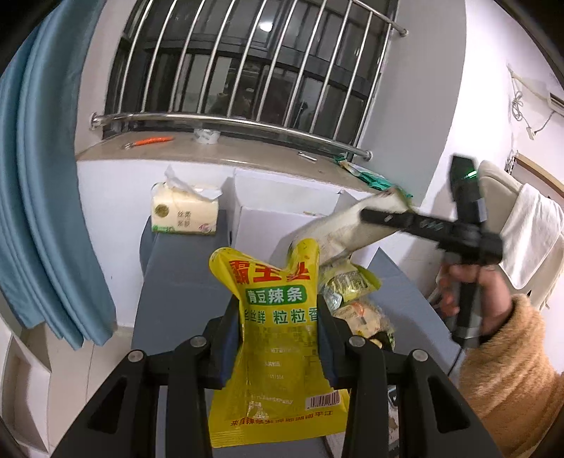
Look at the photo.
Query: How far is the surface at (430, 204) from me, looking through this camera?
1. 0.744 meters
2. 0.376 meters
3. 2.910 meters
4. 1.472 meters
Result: 1.
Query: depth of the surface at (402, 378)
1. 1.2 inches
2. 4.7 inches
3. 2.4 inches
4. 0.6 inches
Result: 3.
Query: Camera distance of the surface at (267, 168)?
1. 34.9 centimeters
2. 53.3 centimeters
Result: 2.
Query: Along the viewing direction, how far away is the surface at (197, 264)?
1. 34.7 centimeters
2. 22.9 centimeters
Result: 1.
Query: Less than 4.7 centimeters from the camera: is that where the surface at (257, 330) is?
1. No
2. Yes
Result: 1.
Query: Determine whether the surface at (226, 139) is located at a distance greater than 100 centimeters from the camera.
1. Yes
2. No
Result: 2.
